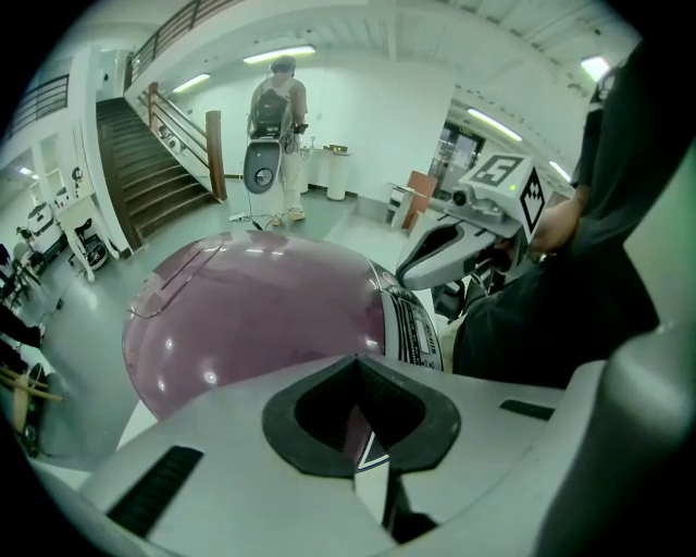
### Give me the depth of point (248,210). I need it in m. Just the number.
1.78

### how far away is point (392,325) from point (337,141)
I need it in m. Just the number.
3.06

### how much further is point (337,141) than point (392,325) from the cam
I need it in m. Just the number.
2.08

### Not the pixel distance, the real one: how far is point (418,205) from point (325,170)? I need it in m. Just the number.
1.62

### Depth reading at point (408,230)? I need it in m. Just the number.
2.64

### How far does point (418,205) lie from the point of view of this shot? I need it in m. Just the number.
2.46

